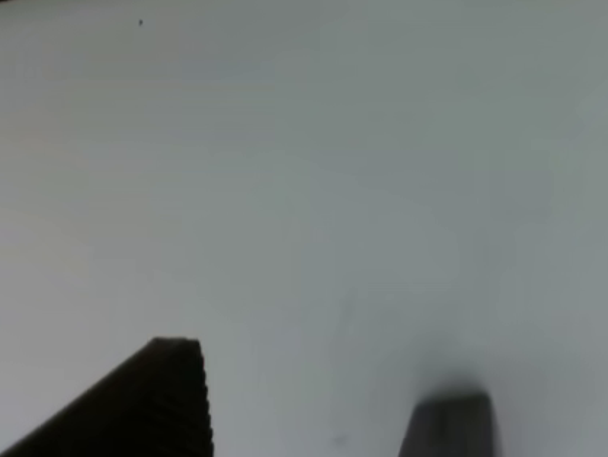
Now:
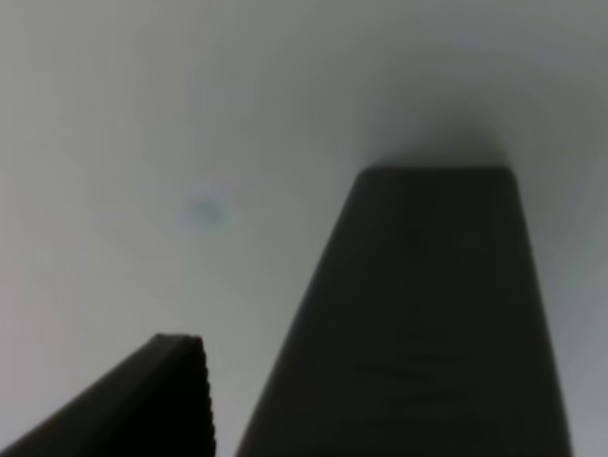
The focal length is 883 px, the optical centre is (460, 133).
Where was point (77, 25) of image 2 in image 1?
[291, 360]
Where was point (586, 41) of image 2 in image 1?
[533, 334]
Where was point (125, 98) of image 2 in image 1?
[315, 393]
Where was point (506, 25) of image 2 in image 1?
[493, 331]
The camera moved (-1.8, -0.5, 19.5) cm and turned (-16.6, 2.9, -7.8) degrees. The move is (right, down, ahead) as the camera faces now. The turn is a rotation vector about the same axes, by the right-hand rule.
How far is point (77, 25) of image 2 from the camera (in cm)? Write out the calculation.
In image 1: (291, 360)
Lens distortion: small
Corrected for the turn = (291, 360) rotated by (16.6, -2.9, 7.8) degrees = (238, 74)
Shift in x = 238 - 77 = 161 px
Pixels from centre = 238 - 460 = -222 px
Depth = (focal length * move right - pixels from centre * move ahead) / shift = (883 * (-1.8) - (-222) * 19.5) / 161 = (-1589.4 - (-4329)) / 161 = 2739.6 / 161 = 17.0 cm
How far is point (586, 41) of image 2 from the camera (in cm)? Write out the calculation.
In image 1: (533, 334)
Lens distortion: small
Corrected for the turn = (533, 334) rotated by (16.6, -2.9, 7.8) degrees = (477, 80)
Shift in x = 477 - 586 = -109 px
Pixels from centre = 477 - 460 = 17 px
Depth = (focal length * move right - pixels from centre * move ahead) / shift = (883 * (-1.8) - 17 * 19.5) / (-109) = (-1589.4 - 331.5) / (-109) = -1920.9 / (-109) = 17.6 cm
